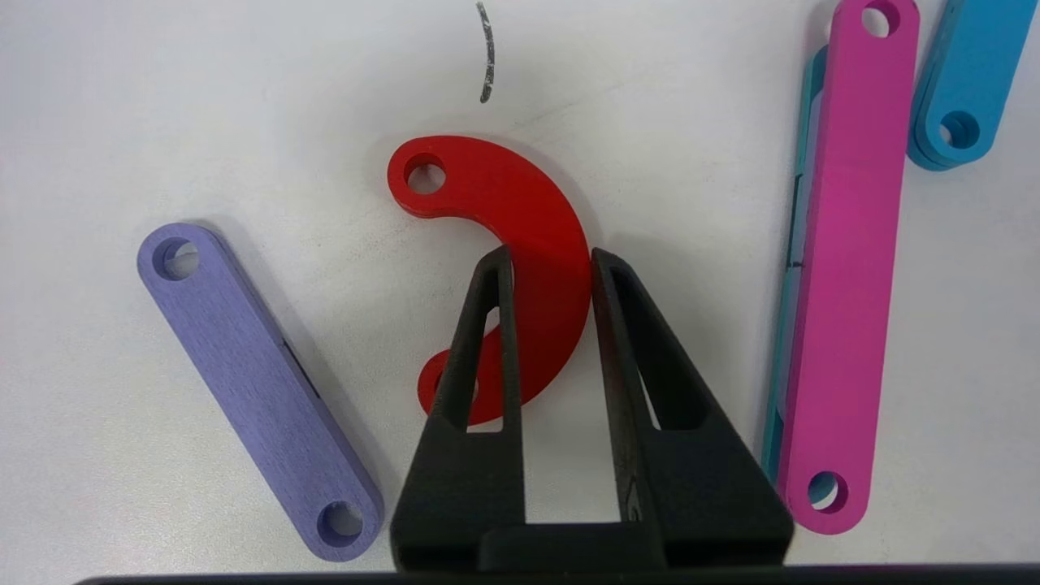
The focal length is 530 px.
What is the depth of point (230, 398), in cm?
11.9
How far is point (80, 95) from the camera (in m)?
0.132
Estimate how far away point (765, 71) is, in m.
0.138
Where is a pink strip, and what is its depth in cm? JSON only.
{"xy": [849, 269], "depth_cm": 12.2}
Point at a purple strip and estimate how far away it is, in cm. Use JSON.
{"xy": [256, 391], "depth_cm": 11.9}
